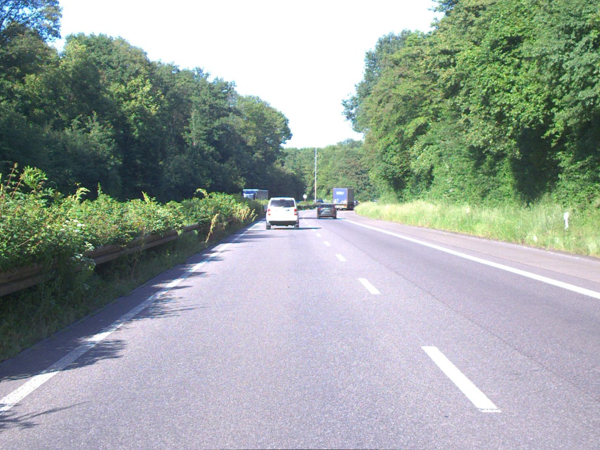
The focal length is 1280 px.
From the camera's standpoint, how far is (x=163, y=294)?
20049 millimetres

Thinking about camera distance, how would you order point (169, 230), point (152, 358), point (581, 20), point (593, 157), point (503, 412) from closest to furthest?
point (503, 412) < point (152, 358) < point (169, 230) < point (581, 20) < point (593, 157)

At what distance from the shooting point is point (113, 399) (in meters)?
9.69

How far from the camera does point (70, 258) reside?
668 inches

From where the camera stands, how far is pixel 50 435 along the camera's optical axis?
820 cm

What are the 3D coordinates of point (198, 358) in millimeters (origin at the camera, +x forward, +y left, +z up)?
(12263, 967, -1267)

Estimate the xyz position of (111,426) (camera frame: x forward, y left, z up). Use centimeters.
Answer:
(851, 125, -133)

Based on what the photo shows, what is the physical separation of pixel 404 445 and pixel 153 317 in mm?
8725

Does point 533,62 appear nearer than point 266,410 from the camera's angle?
No

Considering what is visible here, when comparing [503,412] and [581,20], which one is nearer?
[503,412]

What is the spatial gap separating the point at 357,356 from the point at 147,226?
43.2ft

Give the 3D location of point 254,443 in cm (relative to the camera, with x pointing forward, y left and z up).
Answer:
(805, 28, -136)

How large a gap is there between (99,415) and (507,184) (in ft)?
213

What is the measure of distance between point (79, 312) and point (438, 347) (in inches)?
201

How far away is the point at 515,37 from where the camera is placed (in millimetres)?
51784

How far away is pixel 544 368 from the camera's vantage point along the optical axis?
37.9ft

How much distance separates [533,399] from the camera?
9783 millimetres

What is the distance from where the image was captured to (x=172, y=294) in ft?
66.2

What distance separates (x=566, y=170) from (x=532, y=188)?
864cm

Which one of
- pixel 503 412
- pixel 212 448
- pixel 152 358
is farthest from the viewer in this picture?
pixel 152 358

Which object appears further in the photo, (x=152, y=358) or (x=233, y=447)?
(x=152, y=358)

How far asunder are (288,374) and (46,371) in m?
2.10

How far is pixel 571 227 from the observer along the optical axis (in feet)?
133
